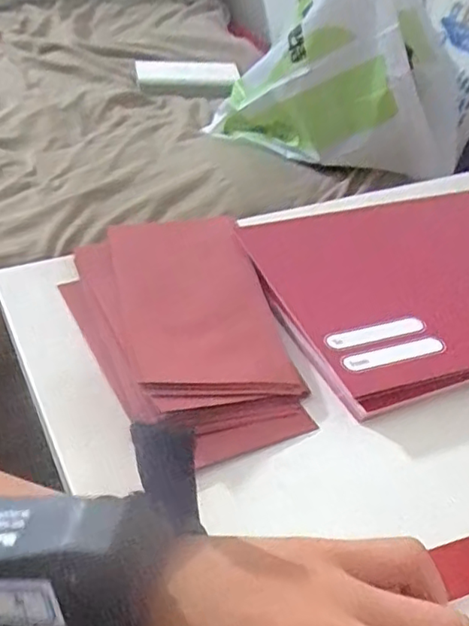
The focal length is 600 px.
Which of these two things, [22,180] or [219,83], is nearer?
[22,180]

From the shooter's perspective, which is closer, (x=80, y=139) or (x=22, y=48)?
(x=80, y=139)

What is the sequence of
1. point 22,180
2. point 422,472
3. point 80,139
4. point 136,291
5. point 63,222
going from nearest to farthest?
point 422,472, point 136,291, point 63,222, point 22,180, point 80,139

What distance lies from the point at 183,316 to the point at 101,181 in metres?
0.433

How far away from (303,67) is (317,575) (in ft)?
2.282

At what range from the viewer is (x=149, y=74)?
1.019 meters

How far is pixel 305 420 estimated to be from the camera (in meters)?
0.331

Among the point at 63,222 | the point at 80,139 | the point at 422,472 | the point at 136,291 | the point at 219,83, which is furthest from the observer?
the point at 219,83

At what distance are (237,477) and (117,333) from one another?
12.1 cm

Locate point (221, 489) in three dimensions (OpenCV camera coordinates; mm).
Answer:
(-6, 89, 292)

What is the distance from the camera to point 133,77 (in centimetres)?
101.7

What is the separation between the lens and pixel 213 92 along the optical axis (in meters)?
1.002

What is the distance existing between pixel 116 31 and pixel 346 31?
23.90 inches

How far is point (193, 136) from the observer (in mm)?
881

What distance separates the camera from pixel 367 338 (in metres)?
0.366

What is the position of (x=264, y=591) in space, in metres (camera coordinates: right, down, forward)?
(0.009, 0.081, 0.164)

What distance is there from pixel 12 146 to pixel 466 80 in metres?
0.587

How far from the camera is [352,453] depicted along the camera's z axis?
1.047ft

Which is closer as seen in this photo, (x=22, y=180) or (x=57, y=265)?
(x=57, y=265)

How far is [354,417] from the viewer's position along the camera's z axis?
13.10 inches

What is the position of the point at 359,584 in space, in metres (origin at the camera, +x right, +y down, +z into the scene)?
(0.037, 0.080, 0.168)

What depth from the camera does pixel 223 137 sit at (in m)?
0.880

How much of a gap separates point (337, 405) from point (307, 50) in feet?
1.772
